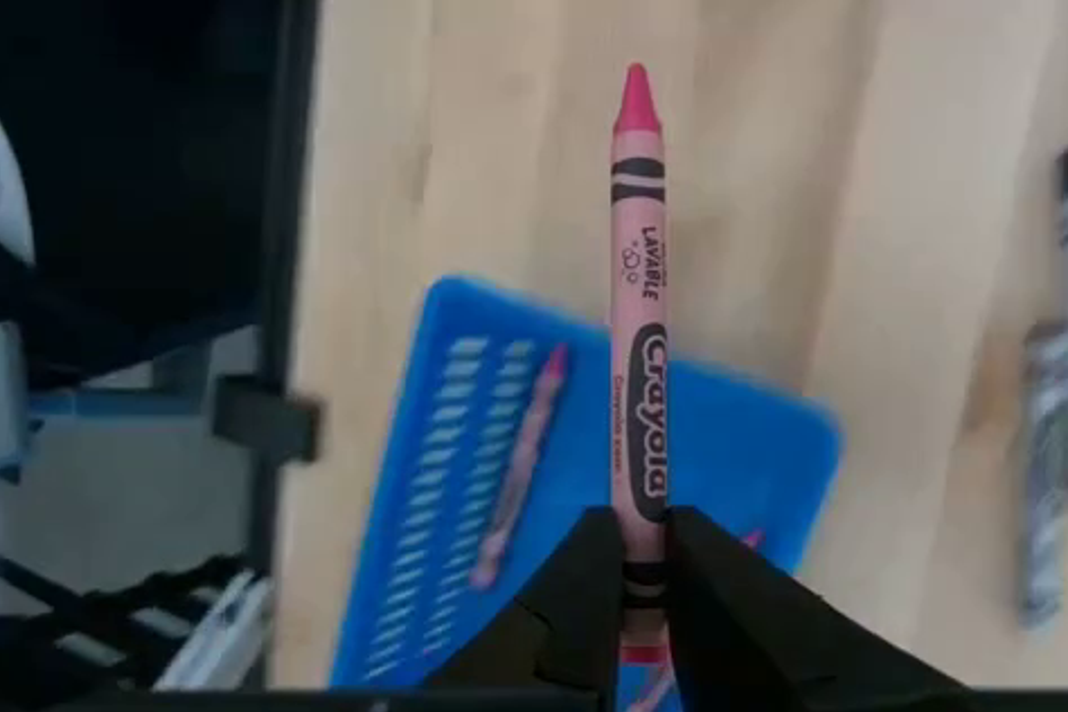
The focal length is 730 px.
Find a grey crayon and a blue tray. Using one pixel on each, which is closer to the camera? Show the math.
Grey crayon: pixel (1048, 339), depth: about 18.1 cm
Blue tray: pixel (753, 440), depth: about 21.7 cm
Depths: 18.1 < 21.7
Answer: grey crayon
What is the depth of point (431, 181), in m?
0.26
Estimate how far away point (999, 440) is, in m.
0.19
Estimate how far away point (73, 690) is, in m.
0.38
